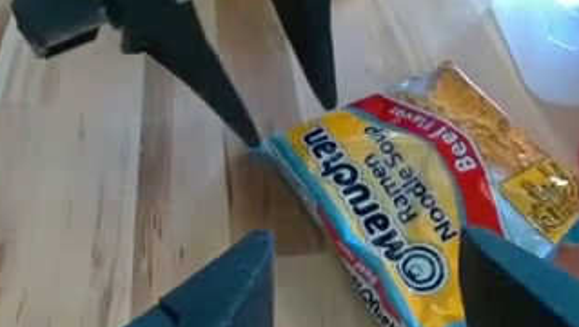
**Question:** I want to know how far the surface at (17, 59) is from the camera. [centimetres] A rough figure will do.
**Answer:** 36 cm.

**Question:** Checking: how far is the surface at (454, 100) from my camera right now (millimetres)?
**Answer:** 285 mm.

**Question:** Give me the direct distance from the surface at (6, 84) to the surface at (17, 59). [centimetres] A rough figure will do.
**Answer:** 2 cm.

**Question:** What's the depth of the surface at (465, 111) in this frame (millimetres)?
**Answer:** 280 mm.

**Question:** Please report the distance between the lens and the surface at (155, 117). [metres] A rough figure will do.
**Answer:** 0.33 m.

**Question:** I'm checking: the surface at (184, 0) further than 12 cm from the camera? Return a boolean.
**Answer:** True

